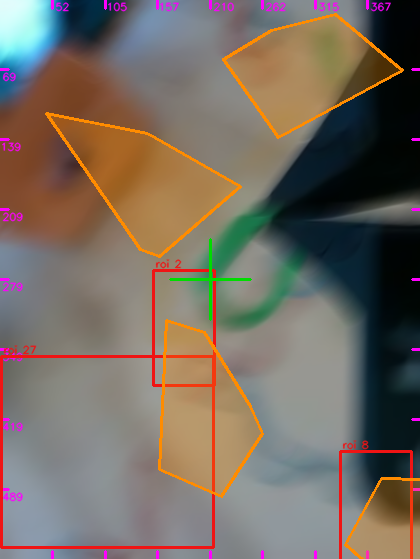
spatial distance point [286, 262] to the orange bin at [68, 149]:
32.0 cm
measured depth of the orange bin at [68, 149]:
46.9 cm
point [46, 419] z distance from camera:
40.7 cm
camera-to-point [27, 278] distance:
46.4 cm
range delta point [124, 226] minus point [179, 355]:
6.0 cm
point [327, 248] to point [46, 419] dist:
42.1 cm
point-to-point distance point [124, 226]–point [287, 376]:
23.3 cm
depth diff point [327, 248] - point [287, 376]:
-24.0 cm
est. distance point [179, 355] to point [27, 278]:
23.5 cm
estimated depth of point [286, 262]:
32.5 cm
